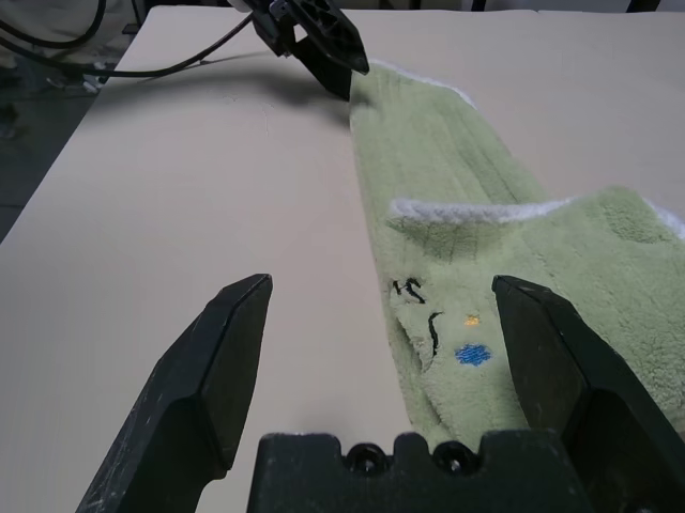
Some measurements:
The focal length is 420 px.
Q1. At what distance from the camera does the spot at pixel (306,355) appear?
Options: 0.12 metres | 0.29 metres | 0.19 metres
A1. 0.19 metres

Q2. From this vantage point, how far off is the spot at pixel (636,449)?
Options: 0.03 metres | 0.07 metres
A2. 0.07 metres

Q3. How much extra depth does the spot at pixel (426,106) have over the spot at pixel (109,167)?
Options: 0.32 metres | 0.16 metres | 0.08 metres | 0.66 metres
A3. 0.08 metres

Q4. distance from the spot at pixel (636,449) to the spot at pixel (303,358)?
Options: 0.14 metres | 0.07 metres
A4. 0.14 metres

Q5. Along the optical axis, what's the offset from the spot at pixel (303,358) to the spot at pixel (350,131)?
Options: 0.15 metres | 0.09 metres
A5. 0.15 metres

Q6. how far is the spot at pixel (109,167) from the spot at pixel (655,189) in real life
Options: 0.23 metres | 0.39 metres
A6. 0.39 metres

